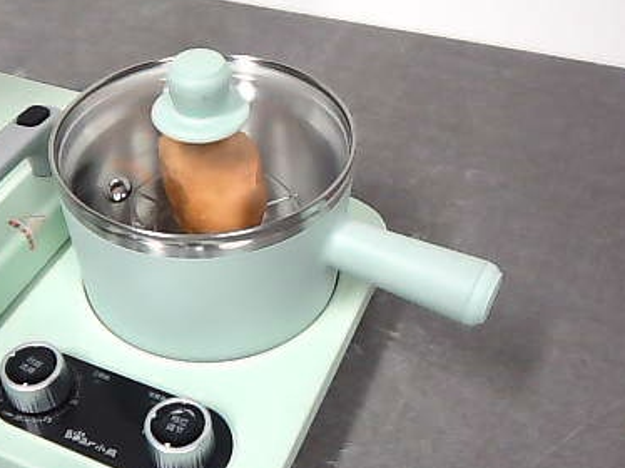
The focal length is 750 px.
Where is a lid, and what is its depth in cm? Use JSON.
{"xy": [208, 134], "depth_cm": 36.3}
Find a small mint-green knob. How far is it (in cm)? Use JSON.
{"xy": [201, 84], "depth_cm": 35.4}
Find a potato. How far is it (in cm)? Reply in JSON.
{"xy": [214, 183], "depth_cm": 38.2}
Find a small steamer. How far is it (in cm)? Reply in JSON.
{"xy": [208, 291], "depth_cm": 36.4}
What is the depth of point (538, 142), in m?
0.60
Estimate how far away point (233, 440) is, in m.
0.37
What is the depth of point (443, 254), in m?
0.36
